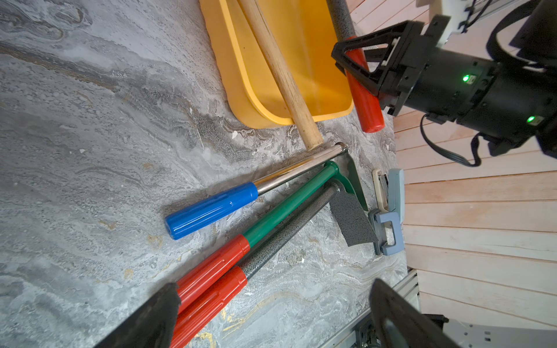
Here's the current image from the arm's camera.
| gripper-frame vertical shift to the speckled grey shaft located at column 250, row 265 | down: 11.4 cm |
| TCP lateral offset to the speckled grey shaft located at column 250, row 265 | left: 2.8 cm |
